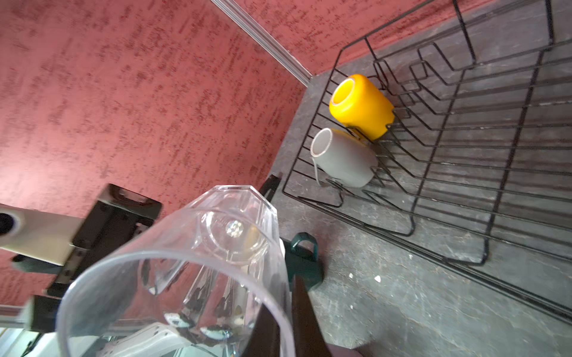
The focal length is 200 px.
deeper of point 421,263 and point 211,129	point 211,129
point 142,36 / point 211,129 distance (cm)	30.1
Euclidean point 382,205–point 421,263 (cm)	10.1
point 132,234 ↔ point 91,14 distance (cm)	61.5
viewer distance to point 142,36 (cm)	57.8
point 132,234 distance to camera (cm)	25.5
